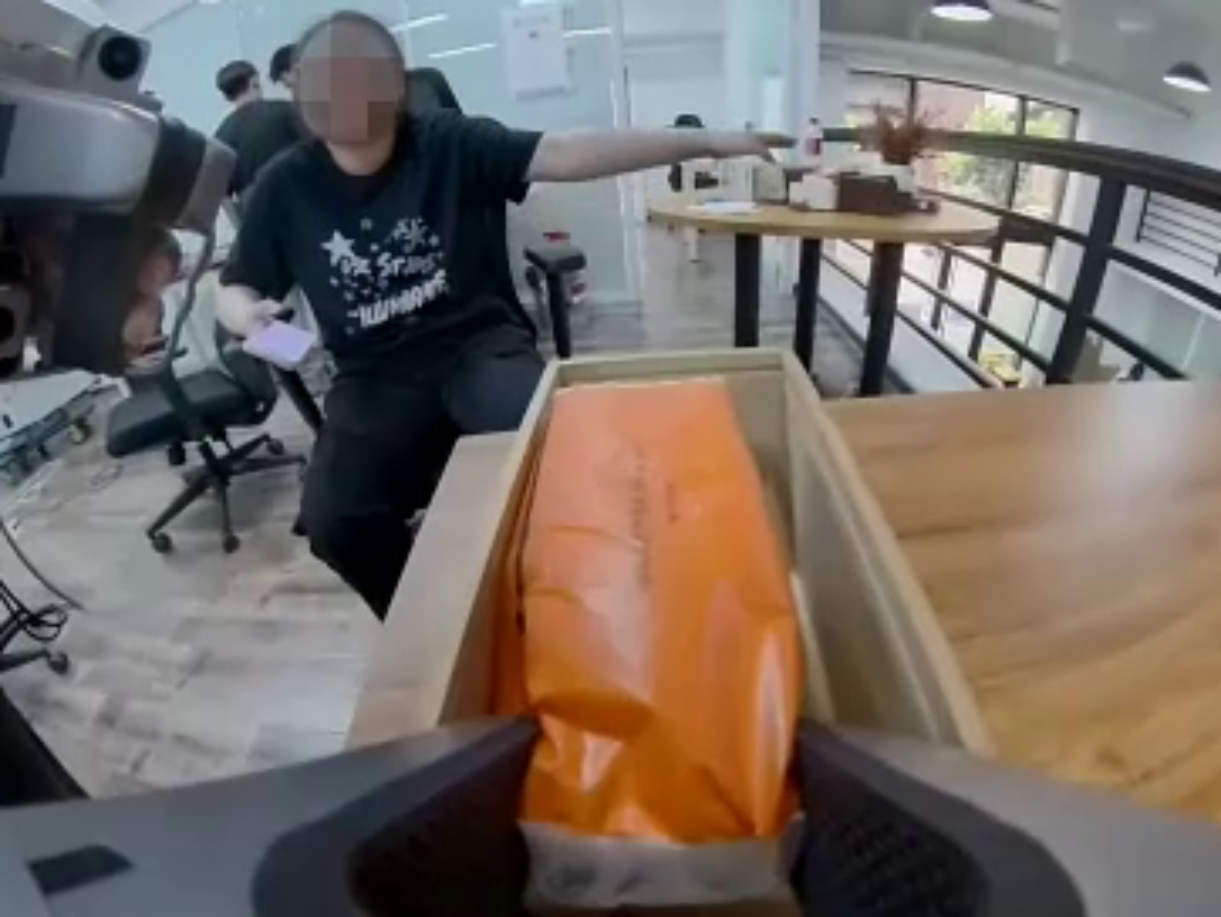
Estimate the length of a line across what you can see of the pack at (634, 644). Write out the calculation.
Actual size ≈ 5.8 cm
Edge pixels: (520, 649), (800, 637)
Size in the image = √((800 - 520)² + (649 - 637)²) = 280 px
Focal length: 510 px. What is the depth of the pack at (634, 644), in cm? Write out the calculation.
Distance from the camera = focal length × actual size / size in the image = 510 × 5.8 / 280 = 10.6 cm
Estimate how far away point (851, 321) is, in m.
2.399
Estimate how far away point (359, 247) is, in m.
0.665
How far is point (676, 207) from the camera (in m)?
1.282
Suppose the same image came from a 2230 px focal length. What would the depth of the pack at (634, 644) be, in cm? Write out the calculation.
Distance from the camera = focal length × actual size / size in the image = 2230 × 5.8 / 280 = 46.2 cm
